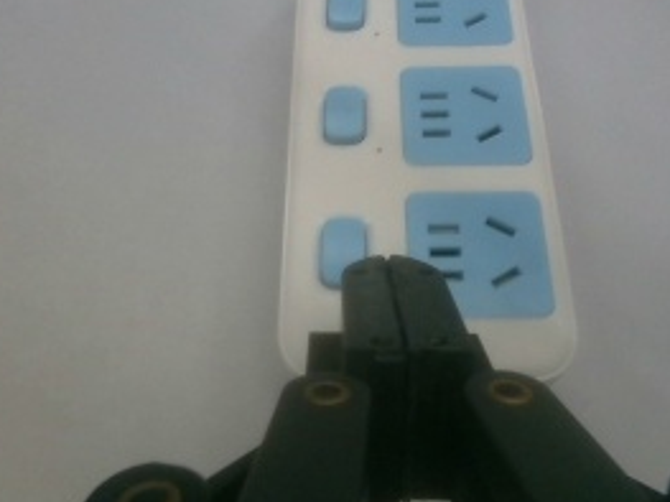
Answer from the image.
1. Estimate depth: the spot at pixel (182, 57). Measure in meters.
Roughly 0.208 m from the viewpoint.
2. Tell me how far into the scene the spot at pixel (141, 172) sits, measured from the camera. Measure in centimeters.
Looks like 18.7 cm.
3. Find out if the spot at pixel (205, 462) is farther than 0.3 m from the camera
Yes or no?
No.
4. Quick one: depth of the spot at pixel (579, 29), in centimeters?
Somewhere near 20.7 cm.
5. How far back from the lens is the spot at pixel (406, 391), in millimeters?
That's 79 mm.
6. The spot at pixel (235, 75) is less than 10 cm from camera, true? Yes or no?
No.
